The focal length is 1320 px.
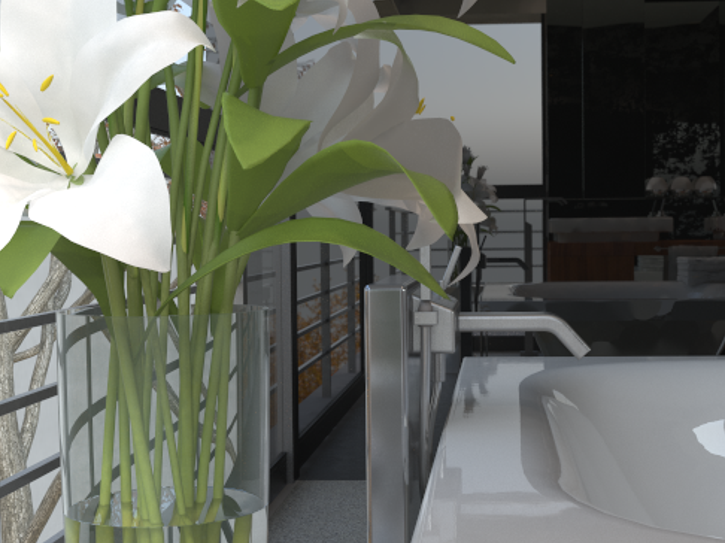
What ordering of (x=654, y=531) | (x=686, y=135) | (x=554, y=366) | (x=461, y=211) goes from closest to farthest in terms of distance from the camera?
1. (x=461, y=211)
2. (x=654, y=531)
3. (x=554, y=366)
4. (x=686, y=135)

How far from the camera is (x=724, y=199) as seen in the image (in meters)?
4.06

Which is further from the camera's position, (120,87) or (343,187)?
(343,187)

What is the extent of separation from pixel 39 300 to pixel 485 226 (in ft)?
21.8

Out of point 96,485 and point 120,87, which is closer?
point 120,87

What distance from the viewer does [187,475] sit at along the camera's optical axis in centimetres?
83

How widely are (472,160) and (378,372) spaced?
234cm

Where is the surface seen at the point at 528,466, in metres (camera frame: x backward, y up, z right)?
(-1.60, -0.24, 0.20)

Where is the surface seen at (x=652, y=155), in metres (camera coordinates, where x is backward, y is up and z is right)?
(-4.08, 0.36, 0.90)

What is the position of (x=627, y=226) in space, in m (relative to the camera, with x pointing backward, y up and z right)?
(-4.10, 0.14, 0.83)

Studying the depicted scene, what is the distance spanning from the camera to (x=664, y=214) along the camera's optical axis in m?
4.08

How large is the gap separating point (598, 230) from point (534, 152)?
12.4 inches

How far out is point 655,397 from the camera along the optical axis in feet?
8.94

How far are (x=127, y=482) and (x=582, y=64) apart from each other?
3458mm

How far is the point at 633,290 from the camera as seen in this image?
13.5ft

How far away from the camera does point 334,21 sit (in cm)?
102

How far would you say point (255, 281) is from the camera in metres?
6.08

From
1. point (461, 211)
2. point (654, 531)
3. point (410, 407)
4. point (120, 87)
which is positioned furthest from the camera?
point (410, 407)

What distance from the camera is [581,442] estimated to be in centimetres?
251

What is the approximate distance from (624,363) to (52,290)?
8.04 meters

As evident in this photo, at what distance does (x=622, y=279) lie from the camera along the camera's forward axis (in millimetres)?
4104

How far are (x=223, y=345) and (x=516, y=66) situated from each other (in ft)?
11.1

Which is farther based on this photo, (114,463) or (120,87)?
(114,463)
